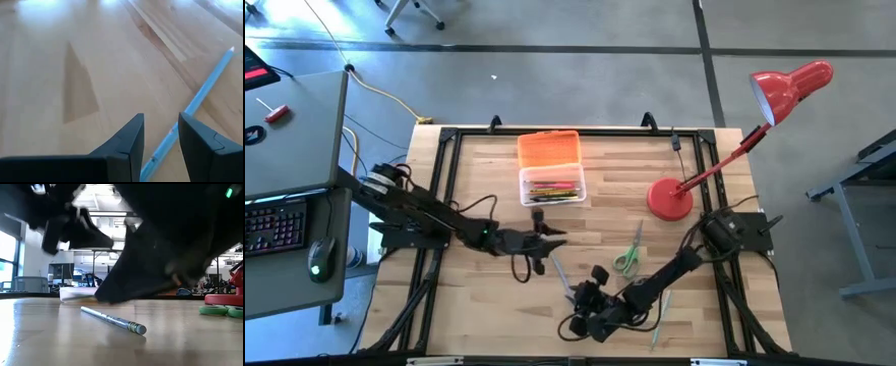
Question: what is distance of the light blue-grey pencil seen at (x=207, y=86) to the camera
Answer: 15.1 centimeters

Question: Am I to the right of the light blue-grey pencil seen at (x=207, y=86), meaning I should slide left? Return a boolean.
Answer: false

